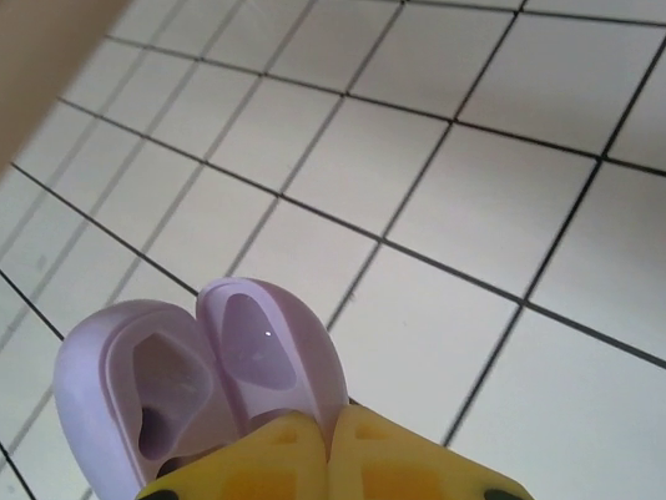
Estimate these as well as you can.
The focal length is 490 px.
the lilac charging case located at <187, 383> depth estimate (centimeters): 8.4
depth at point <255, 294> (centimeters): 8.1
the lilac charging case located at <187, 383> to point <270, 231> dist (centimeters): 29.9
point <489, 175> range from camera (centimeters): 32.3
depth reading for point <270, 231> (centimeters): 38.0
distance between point <0, 243> and point <489, 175> (centimeters): 52.1
more distant of point <157, 54> / point <632, 127>: point <157, 54>
point <74, 352> camera distance (centimeters): 7.8
